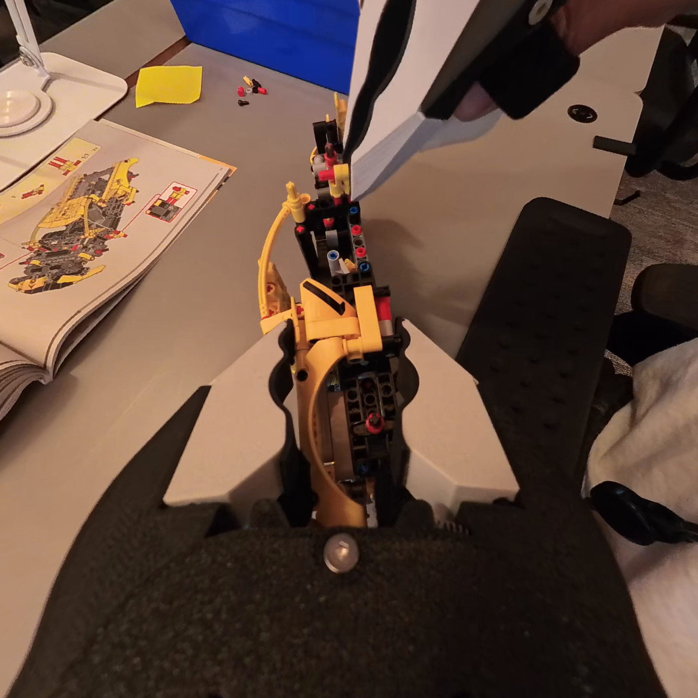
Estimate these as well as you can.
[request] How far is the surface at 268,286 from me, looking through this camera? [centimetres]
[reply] Roughly 17.1cm.
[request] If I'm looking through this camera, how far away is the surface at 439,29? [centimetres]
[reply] Roughly 9.0cm.
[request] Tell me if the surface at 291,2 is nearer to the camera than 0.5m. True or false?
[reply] True.
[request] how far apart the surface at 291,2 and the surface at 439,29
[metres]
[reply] Roughly 0.358m.
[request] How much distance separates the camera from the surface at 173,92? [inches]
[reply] Roughly 14.5in.
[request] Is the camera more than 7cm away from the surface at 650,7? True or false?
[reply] True.
